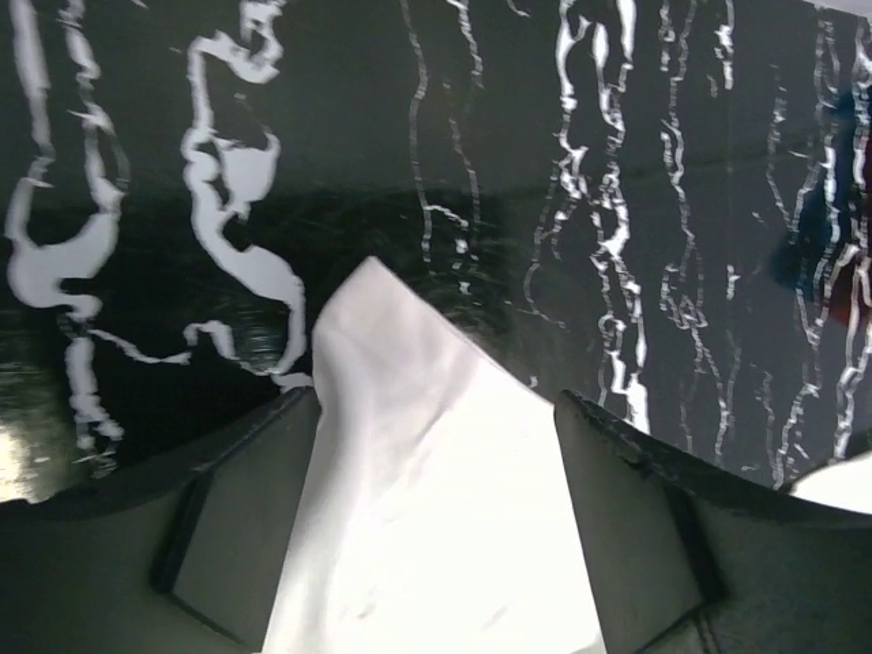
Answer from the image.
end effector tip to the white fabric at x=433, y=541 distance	6 cm
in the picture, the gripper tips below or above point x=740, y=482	above
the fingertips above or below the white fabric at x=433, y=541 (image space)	above
